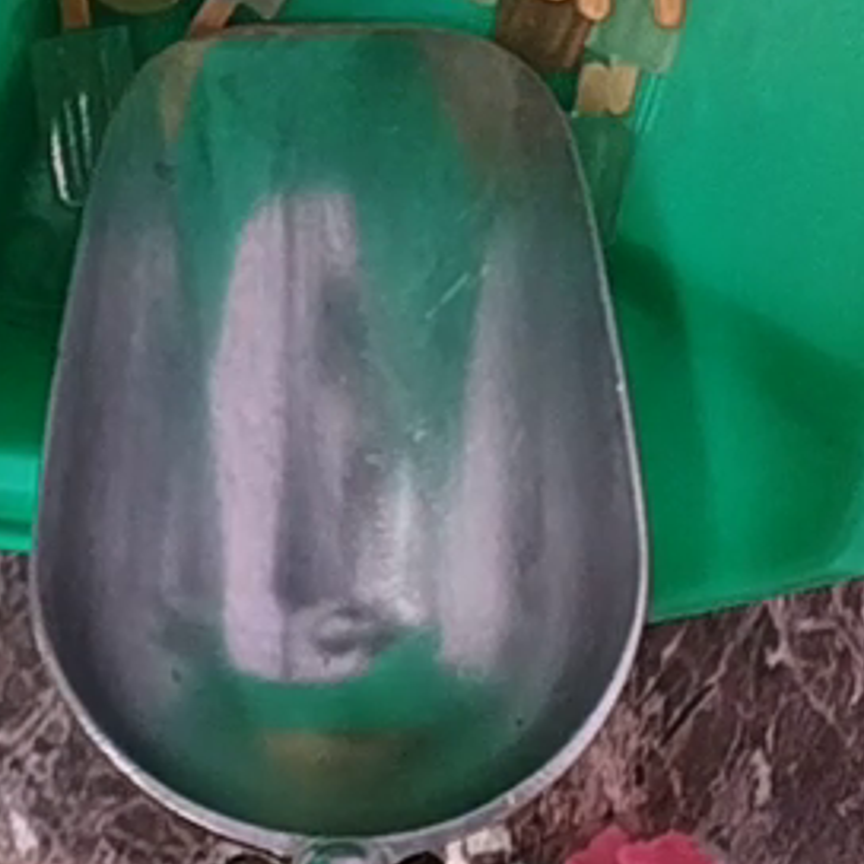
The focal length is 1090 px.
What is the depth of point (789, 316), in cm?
13.3
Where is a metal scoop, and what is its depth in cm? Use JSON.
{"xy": [344, 522], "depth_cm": 10.1}
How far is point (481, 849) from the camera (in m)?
0.203
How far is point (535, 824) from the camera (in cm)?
20.5
